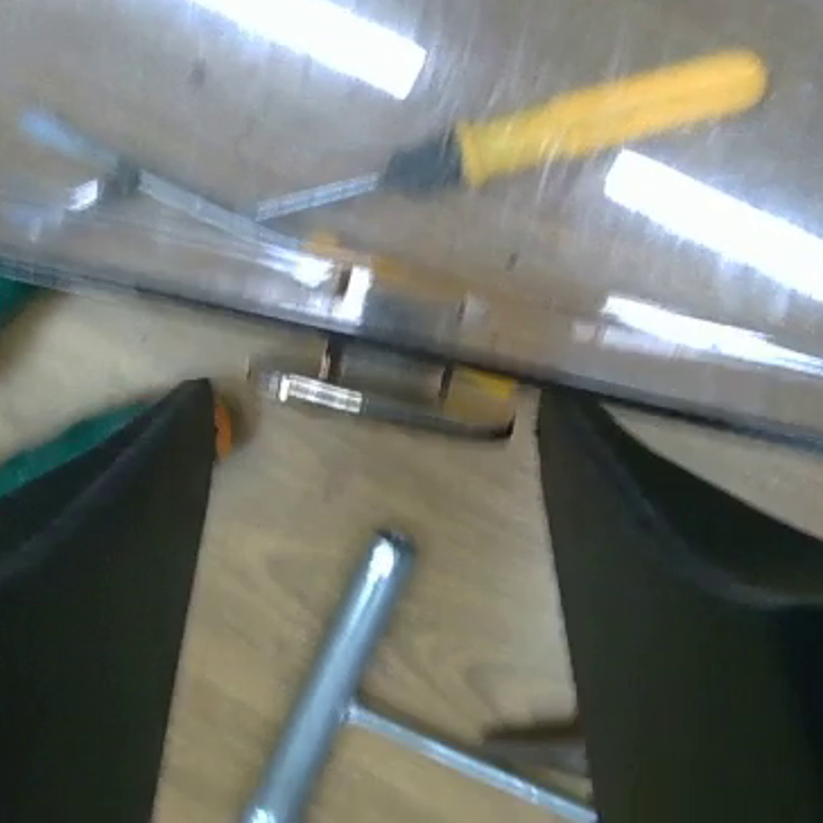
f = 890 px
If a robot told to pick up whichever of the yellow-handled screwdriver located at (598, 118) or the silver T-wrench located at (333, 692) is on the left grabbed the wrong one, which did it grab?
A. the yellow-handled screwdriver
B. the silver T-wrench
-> A
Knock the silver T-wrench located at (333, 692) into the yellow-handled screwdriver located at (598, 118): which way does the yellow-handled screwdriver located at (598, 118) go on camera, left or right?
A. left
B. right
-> B
